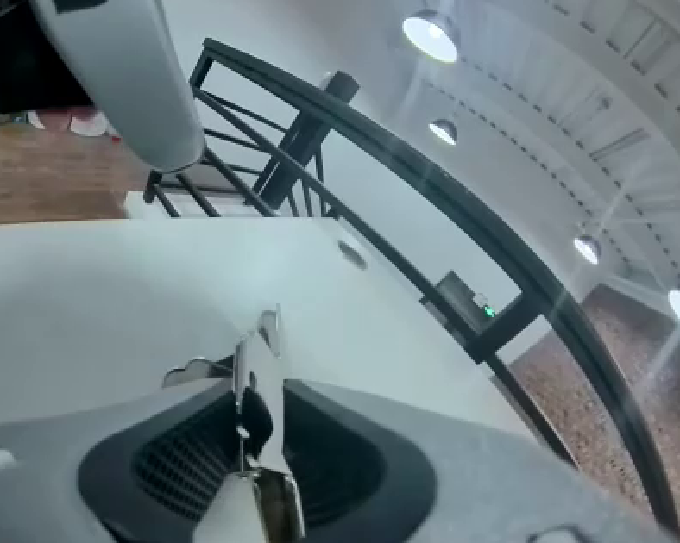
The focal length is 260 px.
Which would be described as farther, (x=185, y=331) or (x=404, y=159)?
(x=404, y=159)

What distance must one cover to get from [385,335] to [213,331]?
0.696 ft

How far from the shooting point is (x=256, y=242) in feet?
0.875

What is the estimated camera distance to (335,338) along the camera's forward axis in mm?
242

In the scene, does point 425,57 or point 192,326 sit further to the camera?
point 425,57

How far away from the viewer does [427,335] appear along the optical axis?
1.337ft

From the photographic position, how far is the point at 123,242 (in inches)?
5.56

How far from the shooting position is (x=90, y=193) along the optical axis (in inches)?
37.69

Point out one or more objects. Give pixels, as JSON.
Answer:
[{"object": "clip", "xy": [256, 368]}]

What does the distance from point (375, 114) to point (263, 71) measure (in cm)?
475.1

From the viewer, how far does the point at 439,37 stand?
1.549m

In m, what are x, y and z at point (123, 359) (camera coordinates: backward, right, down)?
(-0.097, -0.103, 0.047)

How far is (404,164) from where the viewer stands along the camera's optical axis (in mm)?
634

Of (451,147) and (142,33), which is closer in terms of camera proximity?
(142,33)

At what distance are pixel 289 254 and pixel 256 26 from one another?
2.985m

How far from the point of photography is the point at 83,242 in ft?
0.380

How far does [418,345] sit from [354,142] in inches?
21.70

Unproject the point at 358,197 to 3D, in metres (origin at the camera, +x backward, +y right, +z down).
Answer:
(-5.729, 0.434, -1.615)
